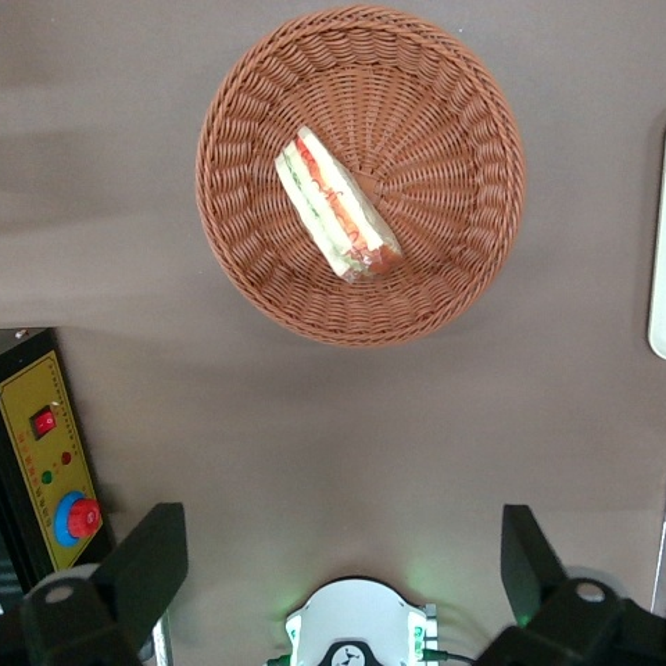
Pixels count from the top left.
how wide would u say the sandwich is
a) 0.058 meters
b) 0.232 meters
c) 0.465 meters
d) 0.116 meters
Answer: a
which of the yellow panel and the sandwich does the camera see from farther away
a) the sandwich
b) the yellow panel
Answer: b
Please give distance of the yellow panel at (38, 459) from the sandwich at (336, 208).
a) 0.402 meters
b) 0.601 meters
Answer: a
